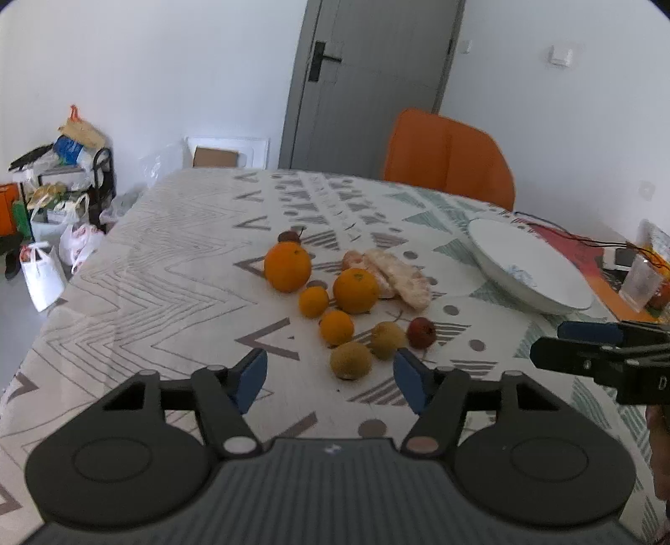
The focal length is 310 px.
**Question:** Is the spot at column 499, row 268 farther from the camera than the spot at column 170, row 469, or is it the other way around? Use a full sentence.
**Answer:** Of the pair the spot at column 499, row 268 and the spot at column 170, row 469, the one farther out is the spot at column 499, row 268.

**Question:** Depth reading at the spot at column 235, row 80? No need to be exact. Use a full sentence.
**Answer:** From the look of it, the spot at column 235, row 80 is 1.33 m from the camera.

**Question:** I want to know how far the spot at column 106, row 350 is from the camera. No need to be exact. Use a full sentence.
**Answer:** The spot at column 106, row 350 appears at a camera distance of 0.17 m.

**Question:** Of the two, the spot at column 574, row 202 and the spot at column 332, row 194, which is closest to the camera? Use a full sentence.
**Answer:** Comparing how far the spot at column 574, row 202 and the spot at column 332, row 194 are from the camera, the nearer is the spot at column 332, row 194.

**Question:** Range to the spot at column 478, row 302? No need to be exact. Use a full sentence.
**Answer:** The camera is separated from the spot at column 478, row 302 by 0.31 m.

